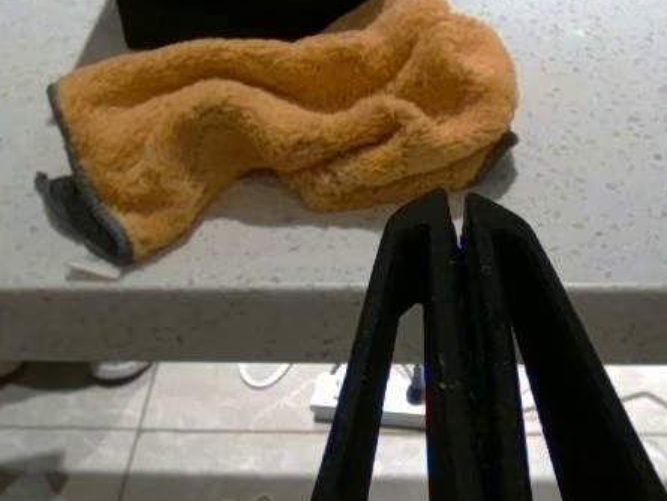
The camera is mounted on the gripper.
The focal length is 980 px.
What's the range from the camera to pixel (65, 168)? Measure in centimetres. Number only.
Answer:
39.1
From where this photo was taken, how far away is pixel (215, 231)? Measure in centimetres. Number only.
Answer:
35.5
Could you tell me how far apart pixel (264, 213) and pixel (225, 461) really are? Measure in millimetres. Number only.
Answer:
970
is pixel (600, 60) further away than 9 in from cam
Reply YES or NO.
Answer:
YES.
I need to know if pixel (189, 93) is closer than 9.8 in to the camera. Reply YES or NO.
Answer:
NO.
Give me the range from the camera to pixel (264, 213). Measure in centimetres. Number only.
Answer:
36.1
